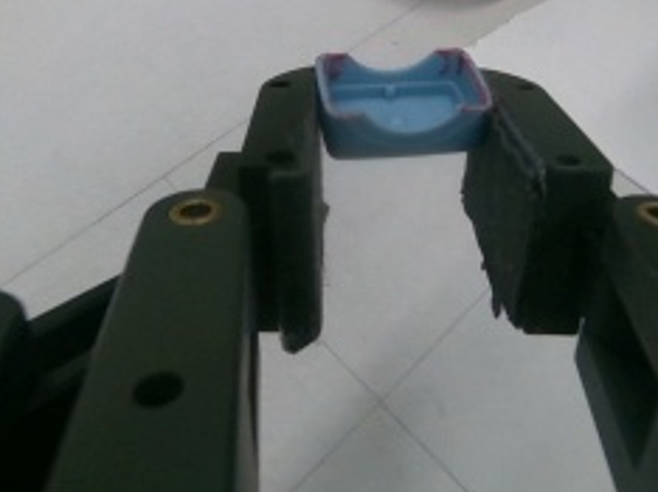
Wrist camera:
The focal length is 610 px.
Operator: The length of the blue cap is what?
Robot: roughly 23 mm
